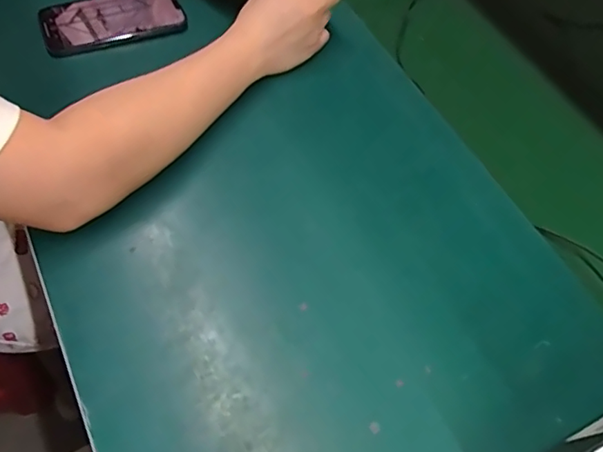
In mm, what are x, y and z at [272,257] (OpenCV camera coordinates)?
(-27, 29, 469)

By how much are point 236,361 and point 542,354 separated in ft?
0.839

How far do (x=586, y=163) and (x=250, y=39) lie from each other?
40.5cm

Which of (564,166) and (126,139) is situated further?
(564,166)

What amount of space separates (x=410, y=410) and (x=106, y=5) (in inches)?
21.06

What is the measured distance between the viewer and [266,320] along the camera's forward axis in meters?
0.437

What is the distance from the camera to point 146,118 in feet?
1.497

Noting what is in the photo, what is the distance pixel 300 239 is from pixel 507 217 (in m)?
0.196

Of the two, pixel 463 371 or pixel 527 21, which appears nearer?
pixel 463 371

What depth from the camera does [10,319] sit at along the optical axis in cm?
60.3

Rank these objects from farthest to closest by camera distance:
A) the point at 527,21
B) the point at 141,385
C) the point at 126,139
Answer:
the point at 527,21 > the point at 126,139 > the point at 141,385

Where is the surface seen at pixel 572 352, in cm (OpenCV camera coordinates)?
(22.6, 10.6, 46.0)

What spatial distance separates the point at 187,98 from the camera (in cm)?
49.5

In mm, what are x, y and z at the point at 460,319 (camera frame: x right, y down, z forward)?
(134, 80, 459)

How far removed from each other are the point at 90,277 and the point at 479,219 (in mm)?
355

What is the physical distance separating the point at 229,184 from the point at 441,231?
202mm

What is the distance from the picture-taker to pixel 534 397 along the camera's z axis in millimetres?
437

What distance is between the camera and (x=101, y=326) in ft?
1.362

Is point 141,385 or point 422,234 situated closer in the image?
point 141,385

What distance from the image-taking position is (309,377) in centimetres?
42.4

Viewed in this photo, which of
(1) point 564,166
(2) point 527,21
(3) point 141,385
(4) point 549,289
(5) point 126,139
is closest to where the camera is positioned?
(3) point 141,385

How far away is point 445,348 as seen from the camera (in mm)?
447

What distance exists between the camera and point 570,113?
0.672 meters
